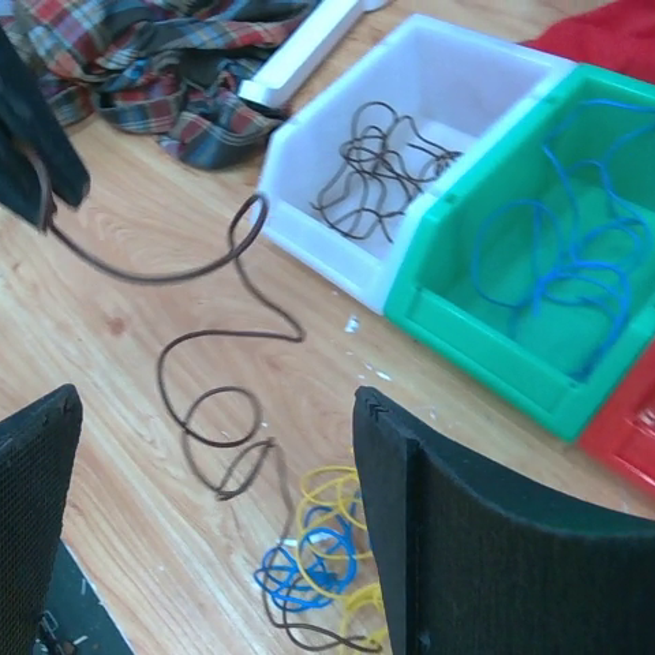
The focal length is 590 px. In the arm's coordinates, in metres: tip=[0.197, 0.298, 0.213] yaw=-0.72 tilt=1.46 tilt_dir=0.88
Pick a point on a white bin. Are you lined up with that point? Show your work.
White bin: at (457, 78)
Spot straight below the gripper: (330, 564)
Error right in the picture ~ 0.121 m
Error up in the picture ~ 0.300 m
Picture right, in the arm's axes = (cos(yaw), sin(yaw)) = (cos(-0.72), sin(-0.72)) = (0.752, -0.659)
Picture up, in the arm's axes = (-sin(yaw), cos(yaw)) = (0.659, 0.752)
Move = error right * picture right + error up * picture up = 0.121 * (0.752, -0.659) + 0.300 * (0.659, 0.752) = (0.289, 0.146) m
Target = tip + move = (0.197, 0.298) + (0.289, 0.146) = (0.486, 0.444) m
Length of the move = sqrt(0.289**2 + 0.146**2) = 0.324 m
Lined up (within 0.02 m)? 0.324 >= 0.02, so no
